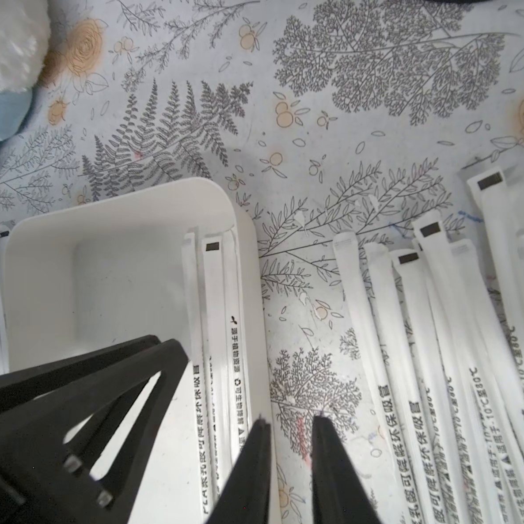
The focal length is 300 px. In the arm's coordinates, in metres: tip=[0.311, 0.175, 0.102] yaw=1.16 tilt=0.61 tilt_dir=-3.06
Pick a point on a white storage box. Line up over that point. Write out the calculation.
White storage box: pixel (93, 277)
Where the gripper would land: (338, 365)
Error right in the picture ≈ -0.194 m
Error up in the picture ≈ 0.049 m
Picture right, in the arm's axes = (cos(yaw), sin(yaw)) = (cos(1.16), sin(1.16)) = (0.399, 0.917)
Picture up, in the arm's axes = (-sin(yaw), cos(yaw)) = (-0.917, 0.399)
Move = error right * picture right + error up * picture up = -0.194 * (0.399, 0.917) + 0.049 * (-0.917, 0.399) = (-0.122, -0.158) m
Target = tip + move = (0.311, 0.175) + (-0.122, -0.158) = (0.189, 0.017) m
Length of the move = sqrt((-0.122)^2 + (-0.158)^2) = 0.200 m
Lined up before moving (within 0.02 m)? 0.200 >= 0.02, so no
